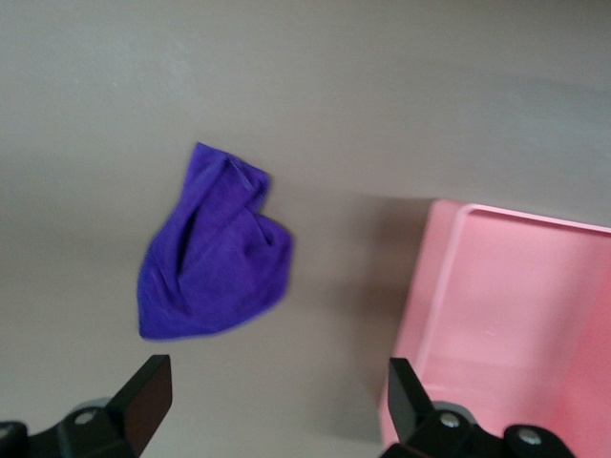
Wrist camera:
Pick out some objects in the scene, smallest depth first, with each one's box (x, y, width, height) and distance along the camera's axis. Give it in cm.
purple cloth: [137, 144, 155, 196], 41.6 cm
pink plastic bin: [393, 200, 218, 258], 45.5 cm

